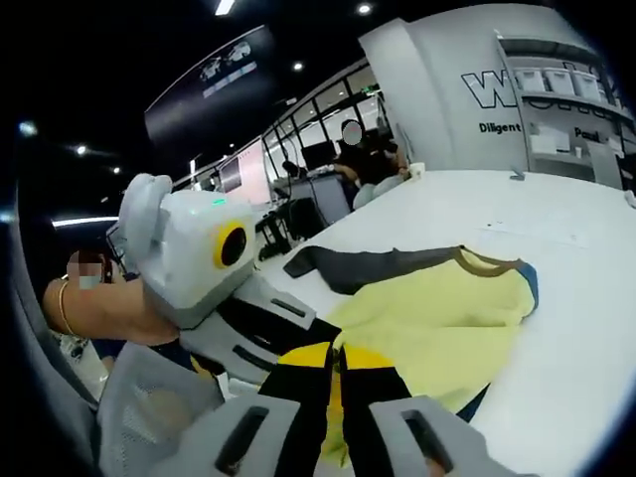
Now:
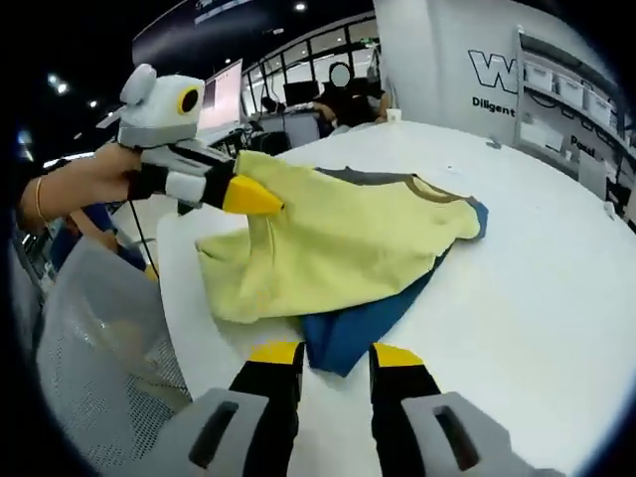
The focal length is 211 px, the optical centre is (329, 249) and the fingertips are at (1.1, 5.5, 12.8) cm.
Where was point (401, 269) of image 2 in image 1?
[473, 377]
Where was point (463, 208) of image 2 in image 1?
[516, 279]
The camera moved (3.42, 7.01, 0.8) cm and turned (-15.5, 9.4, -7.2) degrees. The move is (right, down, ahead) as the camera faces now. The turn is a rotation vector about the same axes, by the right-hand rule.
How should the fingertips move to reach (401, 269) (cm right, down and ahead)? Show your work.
Match in image 1: (473, 377)
Lens distortion: too large to triangulate
Depth by eye ≈ 18.0 cm
Right of the camera ≈ 6.5 cm
Down from the camera ≈ 1.8 cm
Offset = (right, down, depth) − fingertips = (6.5, 1.8, 18.0) − (1.1, 5.5, 12.8) = (5.4, -3.7, 5.2) cm
Would the fingertips close on that exact spot? no
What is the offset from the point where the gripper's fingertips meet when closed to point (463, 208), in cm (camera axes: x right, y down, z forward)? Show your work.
Match in image 1: (516, 279)
Lens distortion: too large to triangulate
Depth by eye ≈ 25.4 cm
Right of the camera ≈ 19.2 cm
Down from the camera ≈ -5.9 cm
Offset = (right, down, depth) − fingertips = (19.2, -5.9, 25.4) − (1.1, 5.5, 12.8) = (18.1, -11.4, 12.6) cm
Would the fingertips close on that exact spot? no
